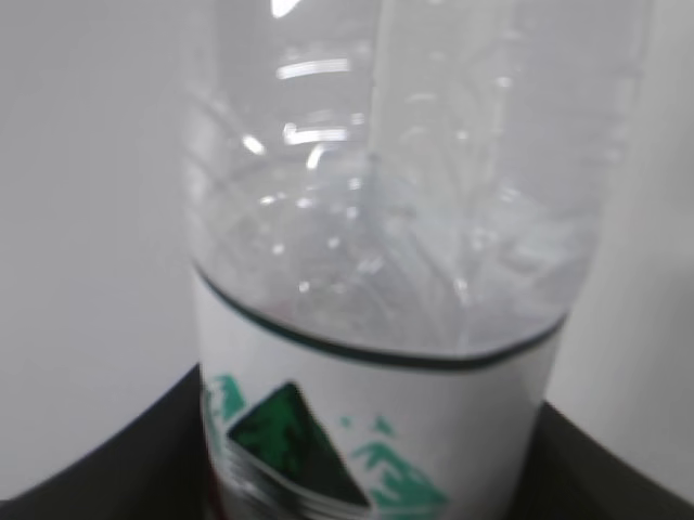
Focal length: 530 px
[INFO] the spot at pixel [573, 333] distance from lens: 28 cm
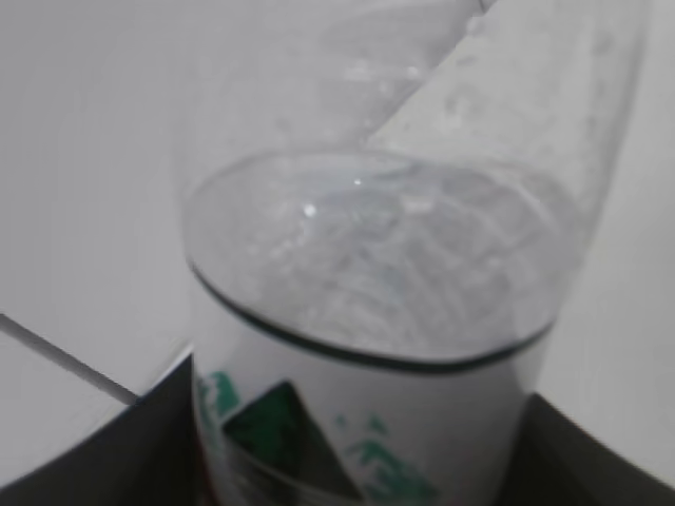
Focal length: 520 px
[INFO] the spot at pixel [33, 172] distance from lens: 27 cm
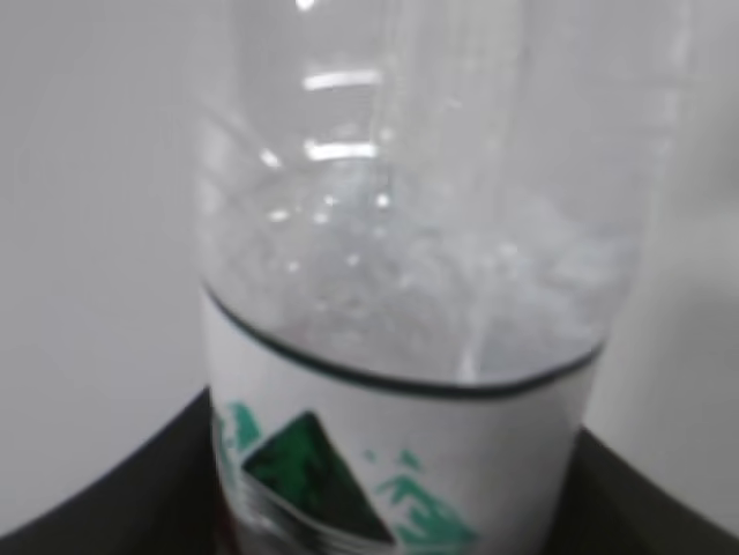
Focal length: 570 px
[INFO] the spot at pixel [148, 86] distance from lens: 33 cm
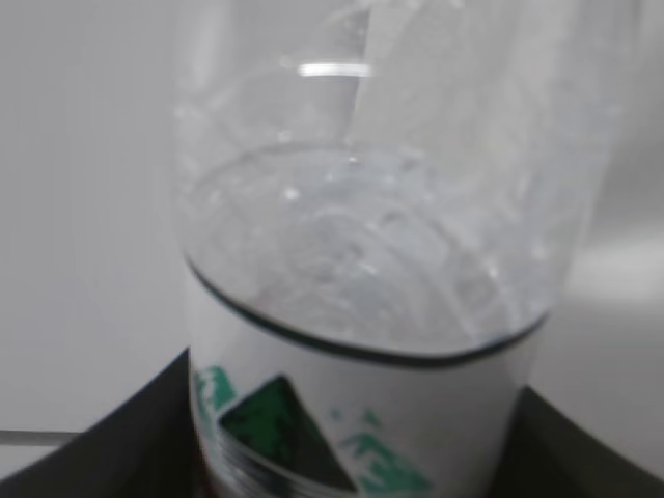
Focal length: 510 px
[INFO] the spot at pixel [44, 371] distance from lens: 29 cm
